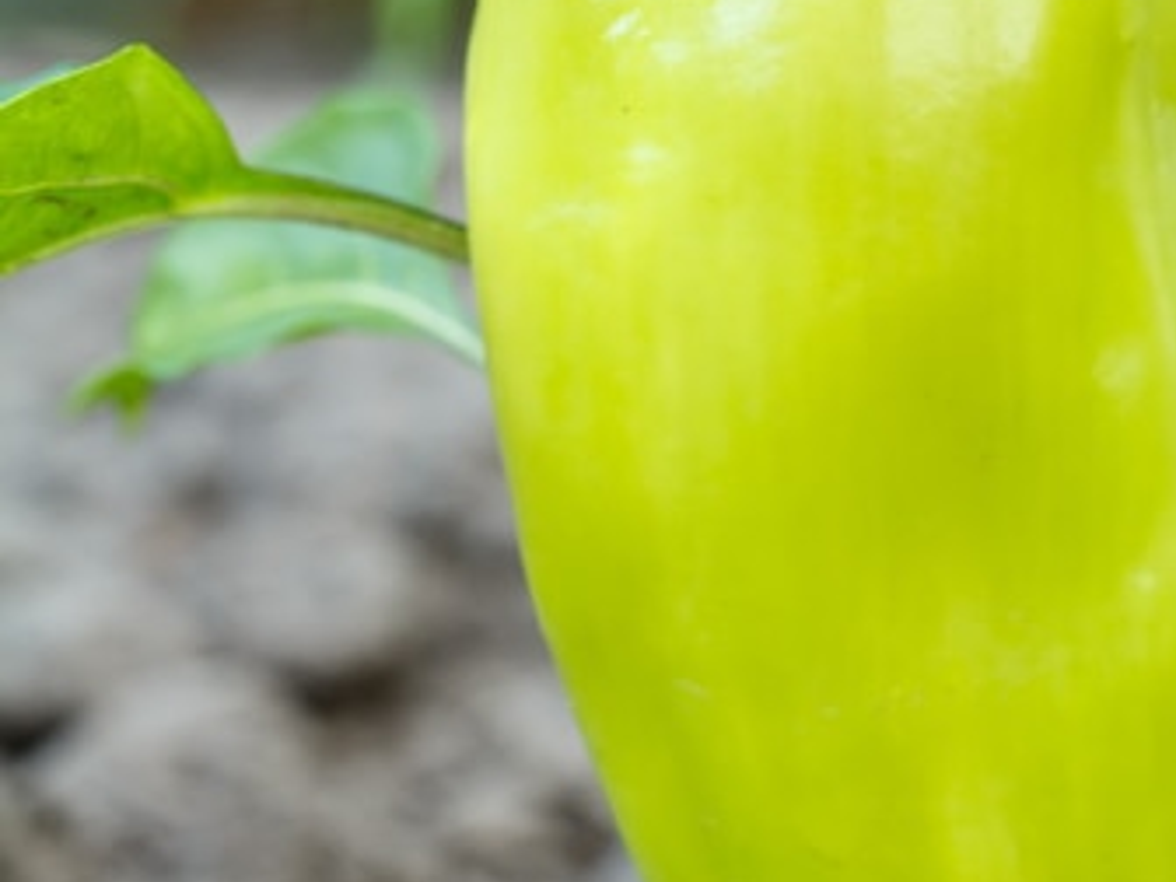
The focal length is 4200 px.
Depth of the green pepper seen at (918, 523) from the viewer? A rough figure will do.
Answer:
About 29 centimeters.
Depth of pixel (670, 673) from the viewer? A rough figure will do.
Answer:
About 29 centimeters.
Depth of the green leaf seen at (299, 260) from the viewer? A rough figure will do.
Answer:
About 37 centimeters.
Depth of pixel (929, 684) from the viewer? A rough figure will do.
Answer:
About 29 centimeters.
